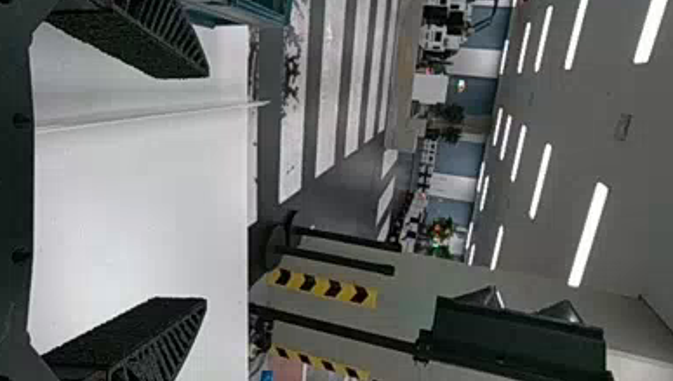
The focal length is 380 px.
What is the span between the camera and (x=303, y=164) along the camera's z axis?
312.0cm

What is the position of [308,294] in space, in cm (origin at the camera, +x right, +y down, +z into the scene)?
(-19.9, 76.0, 275.9)

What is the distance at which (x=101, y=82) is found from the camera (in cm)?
39.6

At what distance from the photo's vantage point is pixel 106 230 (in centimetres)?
43.2

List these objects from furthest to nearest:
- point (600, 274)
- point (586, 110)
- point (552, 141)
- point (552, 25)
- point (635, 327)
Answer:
point (552, 25), point (552, 141), point (586, 110), point (600, 274), point (635, 327)

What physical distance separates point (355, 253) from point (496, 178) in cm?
872.8

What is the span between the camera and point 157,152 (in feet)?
1.594

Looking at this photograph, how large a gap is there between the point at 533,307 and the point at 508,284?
0.285 metres

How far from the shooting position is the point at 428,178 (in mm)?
15693

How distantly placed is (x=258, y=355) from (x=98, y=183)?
259.1cm

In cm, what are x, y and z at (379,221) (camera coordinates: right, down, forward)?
(89.4, 63.8, 768.0)

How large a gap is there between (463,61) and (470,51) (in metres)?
0.453

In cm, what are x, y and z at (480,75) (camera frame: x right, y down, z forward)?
(563.5, -448.3, 1443.2)

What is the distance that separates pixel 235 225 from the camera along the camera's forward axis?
694 mm

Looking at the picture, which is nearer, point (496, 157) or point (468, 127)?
point (496, 157)

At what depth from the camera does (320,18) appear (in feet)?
9.656

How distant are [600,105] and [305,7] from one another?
3552 millimetres

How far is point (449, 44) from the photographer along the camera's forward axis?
916.4 centimetres

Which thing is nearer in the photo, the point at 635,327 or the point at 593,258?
the point at 635,327

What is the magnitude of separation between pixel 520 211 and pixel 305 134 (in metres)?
5.683

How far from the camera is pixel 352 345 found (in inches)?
106.38

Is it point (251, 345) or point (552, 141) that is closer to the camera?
point (251, 345)

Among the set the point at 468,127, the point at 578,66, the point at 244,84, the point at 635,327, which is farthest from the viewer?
the point at 468,127
